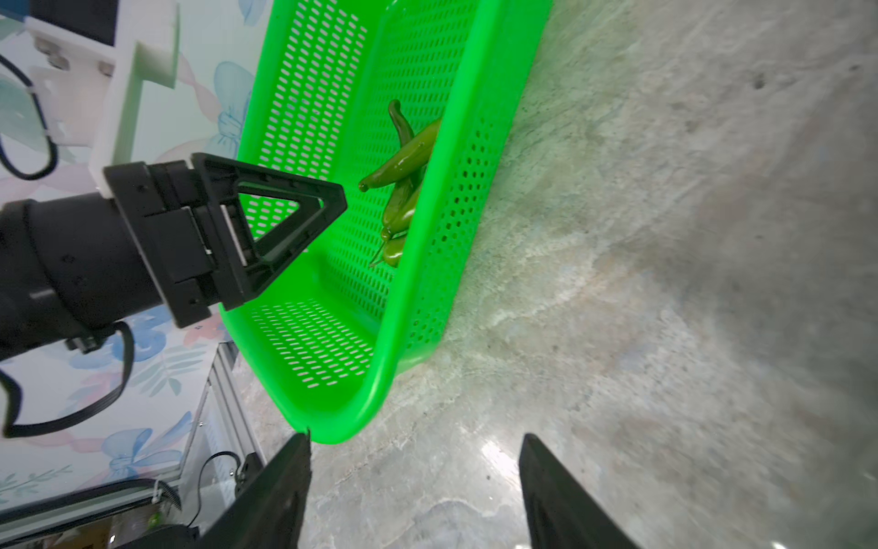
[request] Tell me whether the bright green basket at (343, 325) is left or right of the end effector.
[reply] left
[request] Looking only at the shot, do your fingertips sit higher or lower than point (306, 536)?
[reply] higher
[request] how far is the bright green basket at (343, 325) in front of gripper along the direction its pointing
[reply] 18.3 cm
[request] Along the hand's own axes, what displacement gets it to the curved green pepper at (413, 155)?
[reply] left by 0.7 cm, then up by 5.8 cm, then forward by 18.8 cm
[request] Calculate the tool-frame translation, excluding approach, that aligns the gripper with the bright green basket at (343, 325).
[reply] left by 7.6 cm, then down by 8.6 cm
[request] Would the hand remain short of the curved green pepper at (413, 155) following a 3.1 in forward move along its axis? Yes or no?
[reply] yes
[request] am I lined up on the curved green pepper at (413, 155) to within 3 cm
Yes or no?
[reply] no
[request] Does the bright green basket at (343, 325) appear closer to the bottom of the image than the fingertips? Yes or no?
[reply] no
